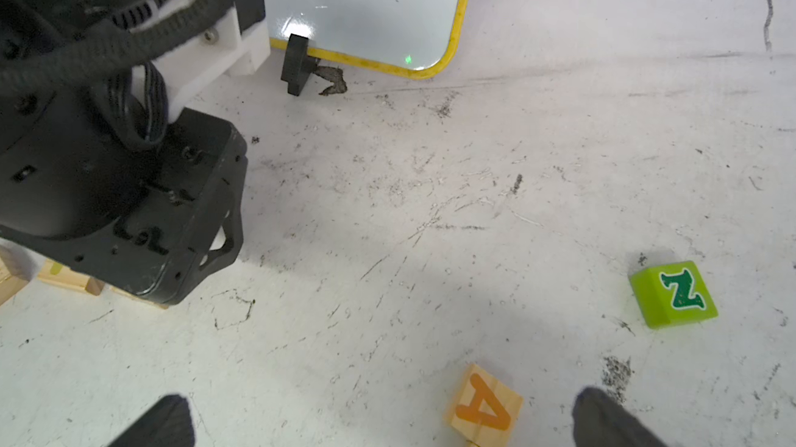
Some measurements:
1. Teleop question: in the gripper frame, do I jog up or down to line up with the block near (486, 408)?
down
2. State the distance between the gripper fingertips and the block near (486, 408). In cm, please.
around 13.1 centimetres
